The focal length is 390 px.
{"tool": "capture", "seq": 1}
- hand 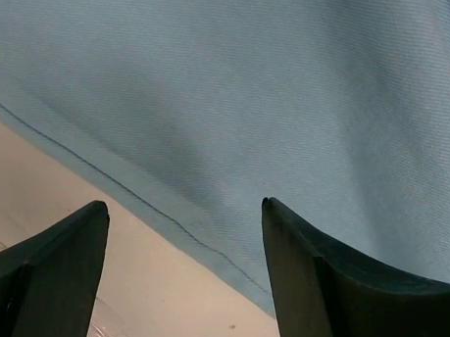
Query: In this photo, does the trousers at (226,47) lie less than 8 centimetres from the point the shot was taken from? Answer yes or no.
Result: no
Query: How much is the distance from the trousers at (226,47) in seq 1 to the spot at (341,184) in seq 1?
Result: 9.3 centimetres
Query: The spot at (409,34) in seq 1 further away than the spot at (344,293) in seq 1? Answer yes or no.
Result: yes
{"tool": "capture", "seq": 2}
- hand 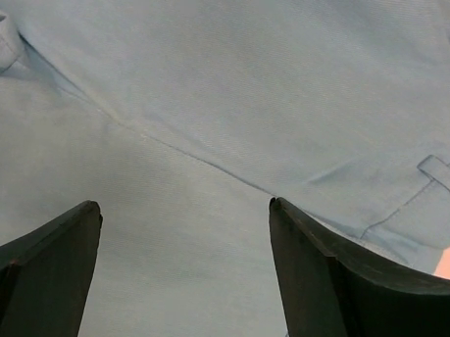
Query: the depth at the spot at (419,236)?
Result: 30.9 centimetres
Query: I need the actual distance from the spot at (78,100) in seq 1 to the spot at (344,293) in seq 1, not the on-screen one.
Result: 16.9 centimetres
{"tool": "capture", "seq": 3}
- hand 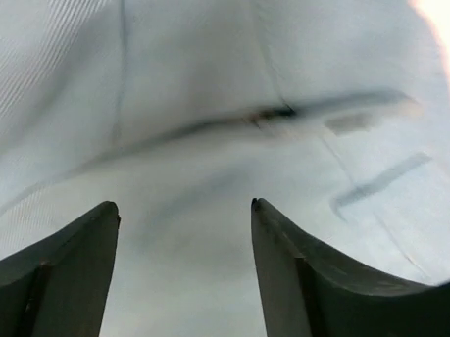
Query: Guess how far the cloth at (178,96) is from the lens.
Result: 17.3 centimetres
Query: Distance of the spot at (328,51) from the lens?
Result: 16.6 centimetres
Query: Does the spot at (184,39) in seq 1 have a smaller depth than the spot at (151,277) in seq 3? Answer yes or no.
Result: yes
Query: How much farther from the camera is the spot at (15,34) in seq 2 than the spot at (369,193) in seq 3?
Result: 4.0 centimetres
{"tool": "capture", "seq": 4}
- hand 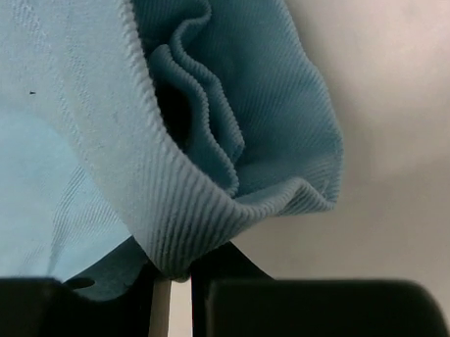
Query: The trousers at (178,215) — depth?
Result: 9.0 centimetres
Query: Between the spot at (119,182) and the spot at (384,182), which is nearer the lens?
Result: the spot at (119,182)
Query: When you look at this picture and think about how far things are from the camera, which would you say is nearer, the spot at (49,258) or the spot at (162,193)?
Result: the spot at (162,193)
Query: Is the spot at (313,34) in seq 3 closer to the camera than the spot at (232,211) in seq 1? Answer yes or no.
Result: yes
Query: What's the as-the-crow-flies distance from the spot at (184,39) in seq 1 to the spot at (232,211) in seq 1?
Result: 9.4 centimetres
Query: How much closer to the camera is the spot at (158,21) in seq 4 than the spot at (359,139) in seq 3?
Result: 6.6 centimetres
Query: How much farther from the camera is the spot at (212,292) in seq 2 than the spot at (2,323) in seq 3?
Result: 24.8 centimetres
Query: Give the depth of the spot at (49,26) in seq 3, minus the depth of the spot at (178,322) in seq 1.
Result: -8.7 centimetres
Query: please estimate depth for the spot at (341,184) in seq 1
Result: 20.9 centimetres
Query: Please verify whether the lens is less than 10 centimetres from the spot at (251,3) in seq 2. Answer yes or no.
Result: no
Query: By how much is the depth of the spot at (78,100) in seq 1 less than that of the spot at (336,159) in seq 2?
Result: 9.3 centimetres
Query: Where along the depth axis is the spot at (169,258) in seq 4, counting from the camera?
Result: 8.8 centimetres
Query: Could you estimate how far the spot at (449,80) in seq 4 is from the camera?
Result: 10.8 centimetres
